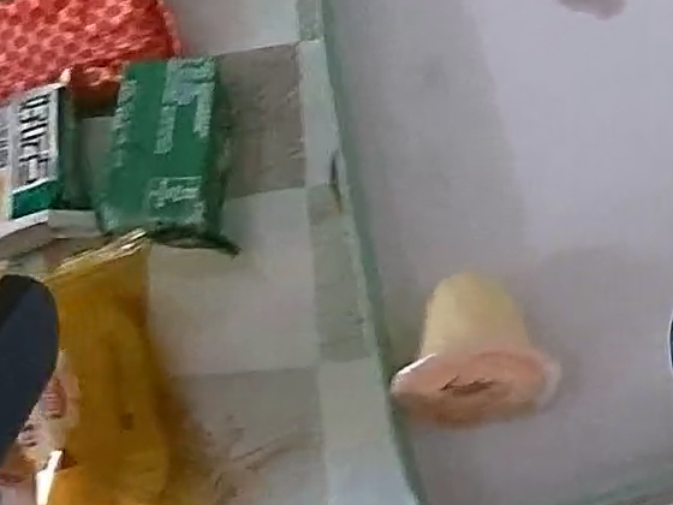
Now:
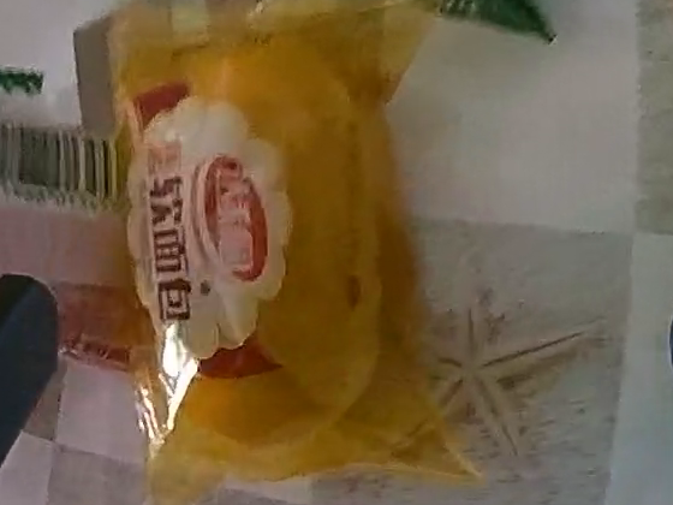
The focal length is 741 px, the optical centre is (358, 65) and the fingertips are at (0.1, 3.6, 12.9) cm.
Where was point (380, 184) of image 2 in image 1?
[146, 360]
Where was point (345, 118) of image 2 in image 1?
[109, 327]
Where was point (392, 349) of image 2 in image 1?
[177, 457]
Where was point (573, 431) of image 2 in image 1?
[300, 494]
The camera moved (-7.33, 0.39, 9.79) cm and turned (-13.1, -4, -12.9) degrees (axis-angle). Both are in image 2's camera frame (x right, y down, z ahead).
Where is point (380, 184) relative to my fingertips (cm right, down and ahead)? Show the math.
In image 1: (146, 360)
Lens distortion: too large to triangulate
Depth by eye ≈ 14.5 cm
Right of the camera = (x - centre x) · depth / focal length = (380 - 358) · 14.5 / 741 = 0.4 cm
Down from the camera = (y - centre y) · depth / focal length = (184 - 65) · 14.5 / 741 = 2.3 cm
From the fingertips = (right, down, depth) - fingertips = (0.4, 2.3, 14.5) - (0.1, 3.6, 12.9) = (0.3, -1.3, 1.6) cm
Is that point where the fingertips would close? no
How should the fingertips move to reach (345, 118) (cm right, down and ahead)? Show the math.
In image 1: (109, 327)
Lens distortion: too large to triangulate
Depth by eye ≈ 13.6 cm
Right of the camera = (x - centre x) · depth / focal length = (345 - 358) · 13.6 / 741 = -0.2 cm
Down from the camera = (y - centre y) · depth / focal length = (118 - 65) · 13.6 / 741 = 1.0 cm
From the fingertips = (right, down, depth) - fingertips = (-0.2, 1.0, 13.6) - (0.1, 3.6, 12.9) = (-0.3, -2.6, 0.7) cm
Is that point where the fingertips would close? no
